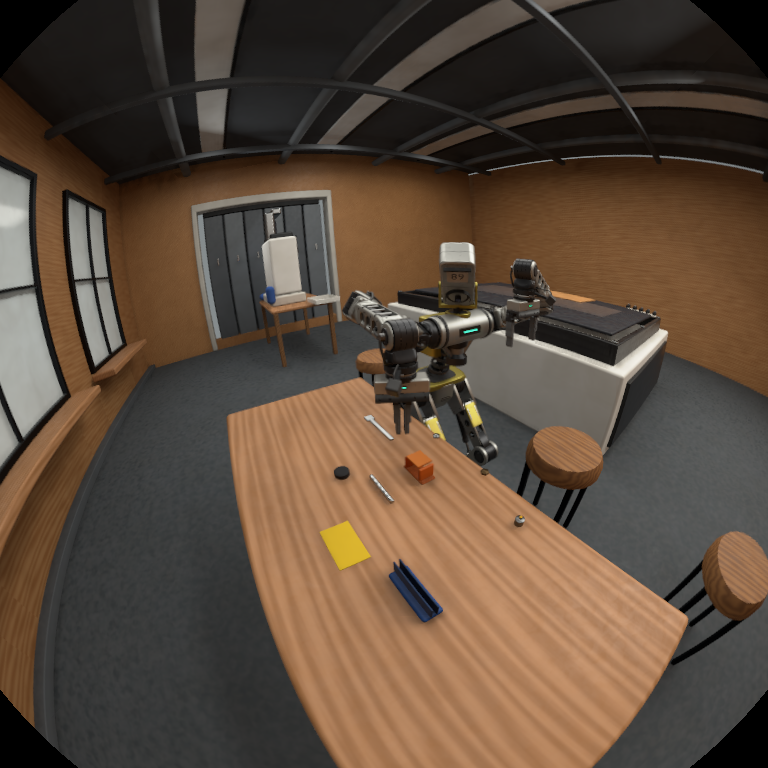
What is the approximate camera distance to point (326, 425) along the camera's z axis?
1.132m

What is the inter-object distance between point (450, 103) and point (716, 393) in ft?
17.793

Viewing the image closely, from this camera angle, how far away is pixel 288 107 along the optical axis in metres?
2.504

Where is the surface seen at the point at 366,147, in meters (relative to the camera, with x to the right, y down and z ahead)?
(-0.307, -4.153, 4.032)

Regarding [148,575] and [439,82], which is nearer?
[148,575]

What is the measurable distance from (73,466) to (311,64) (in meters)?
4.457

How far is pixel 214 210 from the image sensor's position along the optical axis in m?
4.079

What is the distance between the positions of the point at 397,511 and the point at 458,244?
2.747 ft

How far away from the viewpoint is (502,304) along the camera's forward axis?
2460mm

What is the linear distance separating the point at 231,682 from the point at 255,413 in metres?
1.241

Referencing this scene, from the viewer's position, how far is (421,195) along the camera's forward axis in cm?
587.5

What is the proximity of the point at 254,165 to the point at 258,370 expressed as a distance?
3.892 metres

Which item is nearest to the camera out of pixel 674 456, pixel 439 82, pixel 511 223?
pixel 674 456

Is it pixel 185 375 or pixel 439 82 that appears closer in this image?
pixel 439 82

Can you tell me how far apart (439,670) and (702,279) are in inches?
241.48

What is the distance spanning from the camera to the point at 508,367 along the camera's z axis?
7.388 ft

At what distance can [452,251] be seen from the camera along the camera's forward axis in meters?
0.878

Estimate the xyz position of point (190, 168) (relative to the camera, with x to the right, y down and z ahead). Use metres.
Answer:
(-3.434, -3.825, 3.456)

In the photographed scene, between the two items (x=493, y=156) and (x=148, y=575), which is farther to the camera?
(x=493, y=156)

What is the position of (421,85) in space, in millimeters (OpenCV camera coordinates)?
(450, -3585, 2235)

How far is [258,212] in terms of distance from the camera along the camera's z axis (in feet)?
14.674

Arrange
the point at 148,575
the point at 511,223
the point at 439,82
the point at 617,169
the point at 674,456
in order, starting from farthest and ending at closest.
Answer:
the point at 511,223 > the point at 617,169 > the point at 439,82 > the point at 674,456 > the point at 148,575

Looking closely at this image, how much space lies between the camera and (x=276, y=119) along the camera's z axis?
276.8 centimetres
